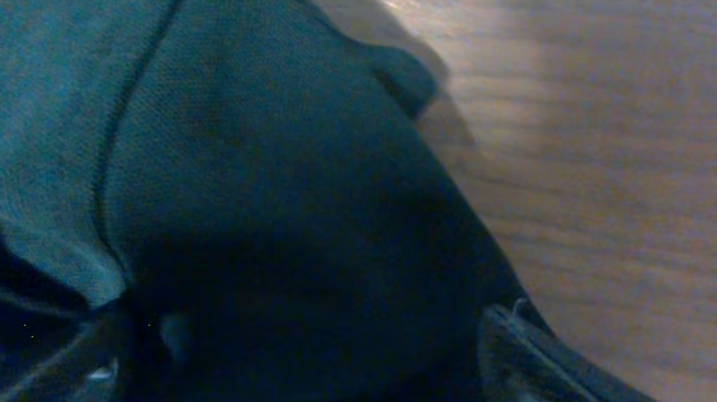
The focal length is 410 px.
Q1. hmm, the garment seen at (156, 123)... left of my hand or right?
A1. Pretty sure it's left.

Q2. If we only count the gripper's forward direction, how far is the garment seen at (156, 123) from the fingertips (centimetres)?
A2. Looks like 0.6 cm.

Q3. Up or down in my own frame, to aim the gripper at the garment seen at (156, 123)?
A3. You'd move up.

